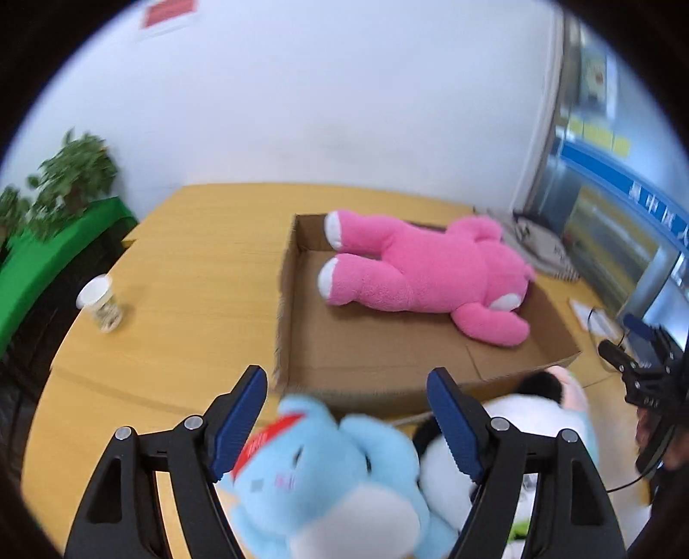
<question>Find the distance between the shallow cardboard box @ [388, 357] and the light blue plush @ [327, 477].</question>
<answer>Approximately 0.182 m.</answer>
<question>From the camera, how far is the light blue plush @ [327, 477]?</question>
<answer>About 0.136 m from the camera.</answer>
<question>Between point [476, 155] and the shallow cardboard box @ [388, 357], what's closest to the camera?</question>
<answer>the shallow cardboard box @ [388, 357]</answer>
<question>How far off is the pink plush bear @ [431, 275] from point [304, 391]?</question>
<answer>0.237 m or so.</answer>
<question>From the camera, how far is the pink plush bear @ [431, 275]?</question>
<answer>0.341 m, roughly.</answer>
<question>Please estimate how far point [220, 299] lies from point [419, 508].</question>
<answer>roughly 0.335 m</answer>
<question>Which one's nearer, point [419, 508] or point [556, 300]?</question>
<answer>Going with point [419, 508].</answer>
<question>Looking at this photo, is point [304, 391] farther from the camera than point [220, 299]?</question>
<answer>no</answer>
